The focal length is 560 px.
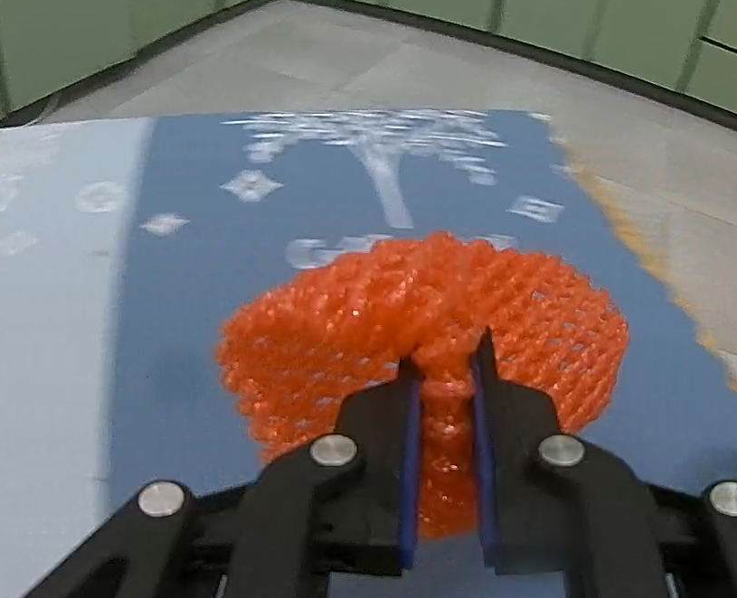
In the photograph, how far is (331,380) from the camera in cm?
11.5

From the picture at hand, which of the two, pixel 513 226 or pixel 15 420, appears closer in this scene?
pixel 15 420

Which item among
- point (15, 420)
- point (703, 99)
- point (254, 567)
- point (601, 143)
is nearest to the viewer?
point (254, 567)

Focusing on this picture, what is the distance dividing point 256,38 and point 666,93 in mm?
1516

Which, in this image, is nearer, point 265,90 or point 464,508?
point 464,508

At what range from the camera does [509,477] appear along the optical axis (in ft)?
0.24

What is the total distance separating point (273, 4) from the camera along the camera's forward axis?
2.09 meters

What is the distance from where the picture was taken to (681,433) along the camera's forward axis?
0.810ft

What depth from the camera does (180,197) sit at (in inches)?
13.56

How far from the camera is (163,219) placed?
0.33 metres

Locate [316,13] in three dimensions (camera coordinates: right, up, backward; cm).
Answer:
(-23.8, 114.4, -204.1)

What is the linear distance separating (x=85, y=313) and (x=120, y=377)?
0.05 metres

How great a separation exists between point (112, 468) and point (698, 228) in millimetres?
1395

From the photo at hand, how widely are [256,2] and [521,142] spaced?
6.679 feet

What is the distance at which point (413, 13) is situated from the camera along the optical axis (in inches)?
77.09

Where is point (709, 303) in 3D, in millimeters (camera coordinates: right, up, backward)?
(725, -31, -1037)

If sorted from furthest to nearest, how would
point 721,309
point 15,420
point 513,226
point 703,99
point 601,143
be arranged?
point 703,99 → point 601,143 → point 721,309 → point 513,226 → point 15,420

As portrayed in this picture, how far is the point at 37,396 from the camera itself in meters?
0.24

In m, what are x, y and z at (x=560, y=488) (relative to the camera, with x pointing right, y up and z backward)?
(0.025, -0.027, -0.071)

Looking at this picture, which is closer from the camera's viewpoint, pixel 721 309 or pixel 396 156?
pixel 396 156

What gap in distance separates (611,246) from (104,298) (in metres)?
0.32

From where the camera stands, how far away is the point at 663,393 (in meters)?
0.26

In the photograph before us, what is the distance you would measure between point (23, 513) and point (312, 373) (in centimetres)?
18.1
